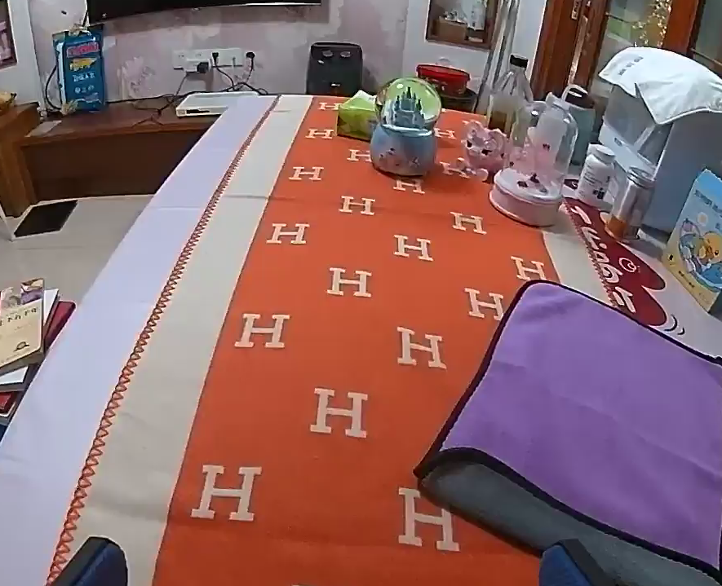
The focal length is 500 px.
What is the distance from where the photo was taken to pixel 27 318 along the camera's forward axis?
0.71 metres

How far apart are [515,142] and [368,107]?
276 mm

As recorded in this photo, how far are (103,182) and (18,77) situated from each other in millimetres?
873

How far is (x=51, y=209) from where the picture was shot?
2.10m

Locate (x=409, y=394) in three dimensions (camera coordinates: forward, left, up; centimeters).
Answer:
(42.8, -4.3, -8.7)

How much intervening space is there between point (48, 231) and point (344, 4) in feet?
5.46

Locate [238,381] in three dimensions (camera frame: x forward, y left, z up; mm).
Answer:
(421, 106, -75)

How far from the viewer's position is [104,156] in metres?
2.06

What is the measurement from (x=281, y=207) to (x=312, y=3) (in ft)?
5.86

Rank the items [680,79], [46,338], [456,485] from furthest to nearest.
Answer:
1. [46,338]
2. [680,79]
3. [456,485]

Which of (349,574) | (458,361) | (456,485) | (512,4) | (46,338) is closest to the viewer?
(349,574)

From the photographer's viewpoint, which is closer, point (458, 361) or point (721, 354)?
point (458, 361)

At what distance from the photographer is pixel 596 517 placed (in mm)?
335

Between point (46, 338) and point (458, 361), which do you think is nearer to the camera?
point (458, 361)

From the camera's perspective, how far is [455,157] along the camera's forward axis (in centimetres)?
85.7

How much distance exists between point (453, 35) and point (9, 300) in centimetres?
201.7

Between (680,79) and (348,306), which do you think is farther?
(680,79)

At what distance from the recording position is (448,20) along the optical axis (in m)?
1.99

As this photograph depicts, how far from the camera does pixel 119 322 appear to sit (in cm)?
46.8

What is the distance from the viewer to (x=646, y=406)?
0.44m

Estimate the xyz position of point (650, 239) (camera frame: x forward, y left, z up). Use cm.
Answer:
(74.8, -48.6, 11.4)

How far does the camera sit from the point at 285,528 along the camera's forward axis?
12.50 inches

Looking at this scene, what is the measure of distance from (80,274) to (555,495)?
186.6cm
